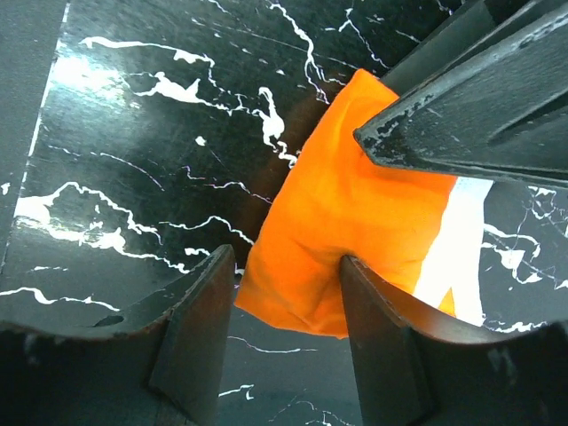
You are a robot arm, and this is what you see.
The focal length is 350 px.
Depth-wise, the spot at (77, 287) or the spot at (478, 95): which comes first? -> the spot at (478, 95)
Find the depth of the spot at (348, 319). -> 12.6 centimeters
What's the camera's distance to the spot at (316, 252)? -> 13.4 centimeters
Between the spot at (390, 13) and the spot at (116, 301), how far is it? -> 16.8 centimeters
